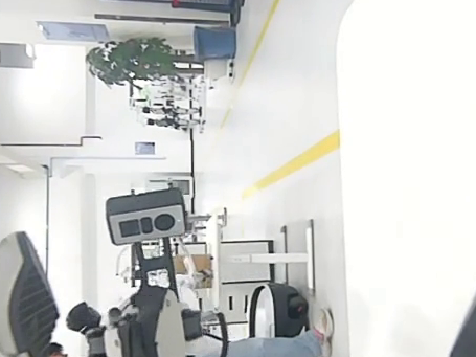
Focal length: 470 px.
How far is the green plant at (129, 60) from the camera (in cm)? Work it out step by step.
True size ≈ 111.0 cm
Opposite edges: (89, 67), (175, 54)
Size in pixels = √((175 - 89)² + (67 - 54)²) = 87 px
Depth = focal length × true size / size in pixels = 470 × 111.0 / 87 = 599.7 cm
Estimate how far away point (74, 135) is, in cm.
707.3
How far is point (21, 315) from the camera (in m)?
0.095
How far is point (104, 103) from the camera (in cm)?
702.6
